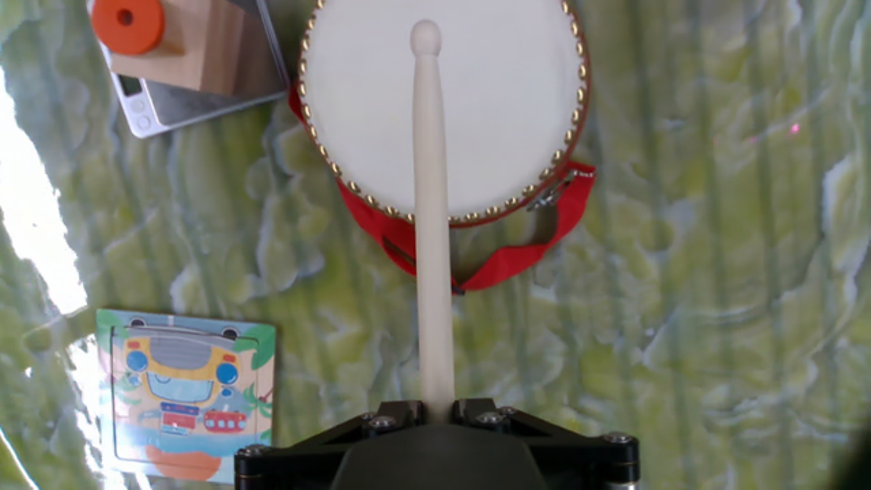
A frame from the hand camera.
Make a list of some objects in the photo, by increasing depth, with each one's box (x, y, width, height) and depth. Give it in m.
white drum: [298, 0, 291, 226], 0.347 m
wooden block: [110, 0, 151, 95], 0.389 m
silver digital scale: [110, 0, 180, 139], 0.464 m
orange round object: [146, 445, 76, 35], 0.534 m

